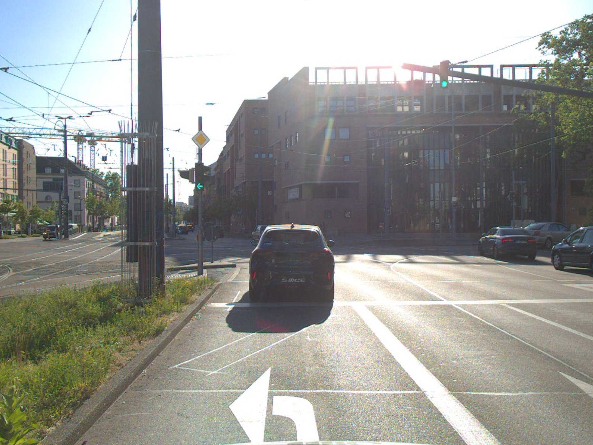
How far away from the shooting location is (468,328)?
886 centimetres

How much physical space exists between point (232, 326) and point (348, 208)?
66.3 metres

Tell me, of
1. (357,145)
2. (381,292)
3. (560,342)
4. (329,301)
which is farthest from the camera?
(357,145)

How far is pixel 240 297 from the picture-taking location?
11906 millimetres

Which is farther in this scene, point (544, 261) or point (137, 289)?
point (544, 261)

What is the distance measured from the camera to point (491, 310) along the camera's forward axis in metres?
10.7

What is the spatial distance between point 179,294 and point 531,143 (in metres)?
49.3

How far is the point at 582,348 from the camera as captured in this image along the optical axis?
24.5 feet

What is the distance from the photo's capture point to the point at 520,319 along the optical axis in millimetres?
9453

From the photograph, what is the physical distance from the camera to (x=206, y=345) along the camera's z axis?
7.42 metres

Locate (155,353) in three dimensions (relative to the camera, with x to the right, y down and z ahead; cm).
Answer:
(-155, 138, 662)

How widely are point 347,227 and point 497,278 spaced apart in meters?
57.8

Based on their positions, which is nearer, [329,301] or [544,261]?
[329,301]

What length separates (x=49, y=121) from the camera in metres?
23.1

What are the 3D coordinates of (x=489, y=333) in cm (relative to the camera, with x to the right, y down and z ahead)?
(270, 148, 838)

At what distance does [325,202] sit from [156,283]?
212 feet

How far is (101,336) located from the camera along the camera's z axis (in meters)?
6.55

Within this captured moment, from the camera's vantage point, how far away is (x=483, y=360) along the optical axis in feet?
22.4

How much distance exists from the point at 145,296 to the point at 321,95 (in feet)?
218

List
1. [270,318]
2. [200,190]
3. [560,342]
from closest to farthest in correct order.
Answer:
[560,342] → [270,318] → [200,190]

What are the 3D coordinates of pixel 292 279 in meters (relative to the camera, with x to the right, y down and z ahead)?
(-0.08, 1.02, 11.25)

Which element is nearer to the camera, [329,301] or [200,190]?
[329,301]

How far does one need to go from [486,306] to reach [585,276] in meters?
8.23
